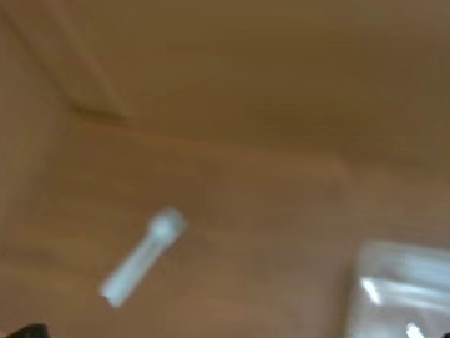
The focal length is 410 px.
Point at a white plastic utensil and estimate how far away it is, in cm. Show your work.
Location: (166, 226)
Opposite edges: (107, 297), (178, 212)
Apparent size = √((178 - 107)² + (297 - 212)²) = 111 px
Real size ≈ 15.5 cm
Distance = focal length · real size / apparent size = 410 · 15.5 / 111 = 57.3 cm
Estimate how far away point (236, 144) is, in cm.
65.8
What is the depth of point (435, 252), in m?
0.54
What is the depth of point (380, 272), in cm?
53.2
